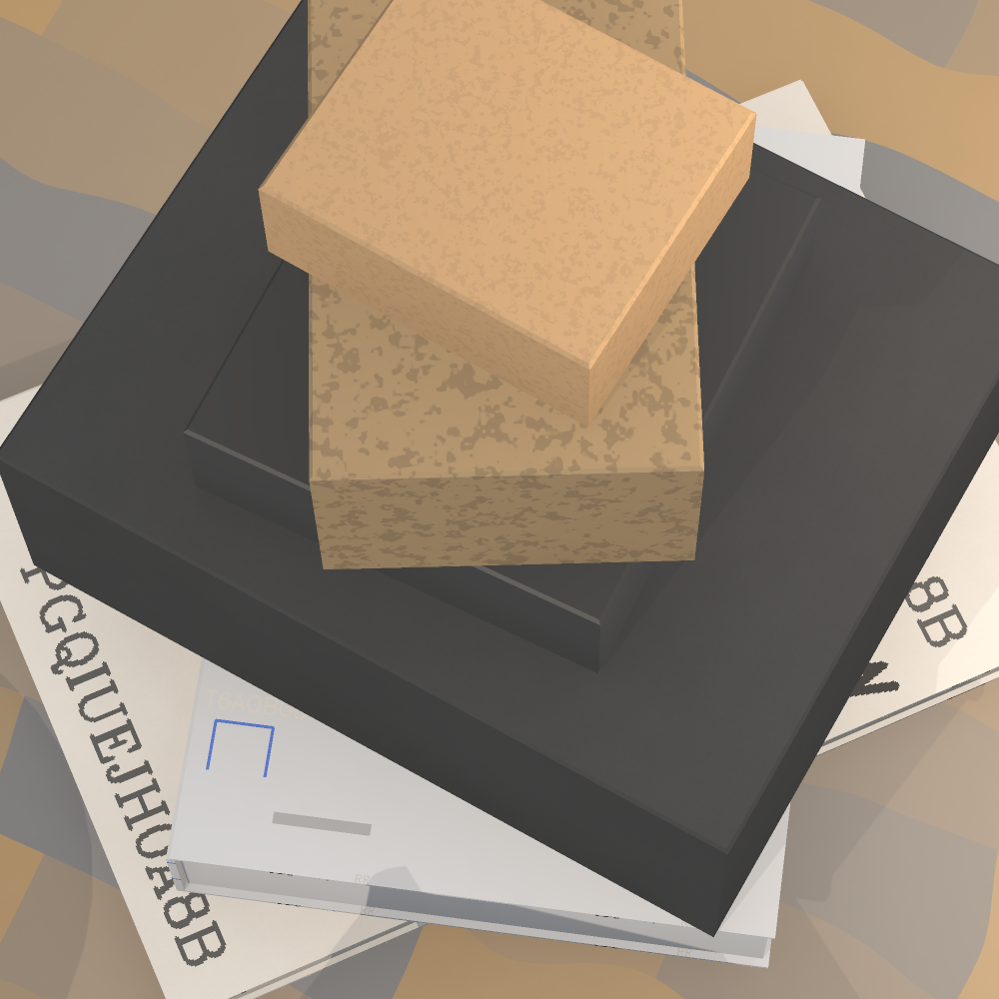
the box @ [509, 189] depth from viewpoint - 70.1 centimetres
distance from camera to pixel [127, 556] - 81.8 centimetres
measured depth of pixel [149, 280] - 82.0 centimetres
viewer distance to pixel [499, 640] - 78.7 centimetres
